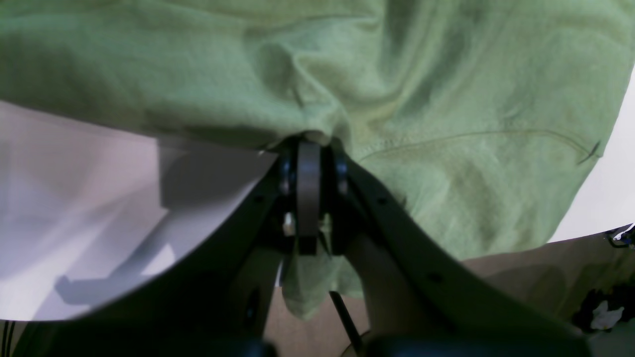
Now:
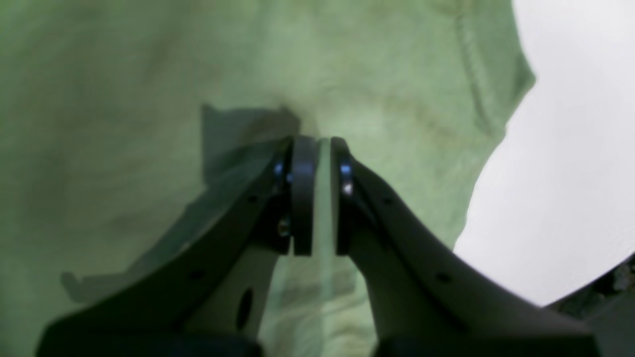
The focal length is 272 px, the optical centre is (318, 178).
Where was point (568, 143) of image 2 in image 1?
out of view
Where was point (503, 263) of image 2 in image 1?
[622, 166]
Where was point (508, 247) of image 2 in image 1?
[631, 151]
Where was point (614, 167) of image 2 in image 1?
out of view
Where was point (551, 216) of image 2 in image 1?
out of view
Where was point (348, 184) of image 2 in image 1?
on the gripper
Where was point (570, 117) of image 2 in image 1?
out of view
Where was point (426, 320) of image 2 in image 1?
on the gripper
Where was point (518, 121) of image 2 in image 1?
out of view
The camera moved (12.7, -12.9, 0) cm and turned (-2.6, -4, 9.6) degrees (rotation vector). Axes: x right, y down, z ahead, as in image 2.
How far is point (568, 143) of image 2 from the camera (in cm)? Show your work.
Same point in image 1: out of view, so can't triangulate
Estimated depth ≈ 18.5 cm
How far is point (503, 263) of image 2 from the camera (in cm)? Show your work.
Same point in image 1: (622, 166)
Lens distortion: too large to triangulate
Estimated depth ≈ 20.7 cm
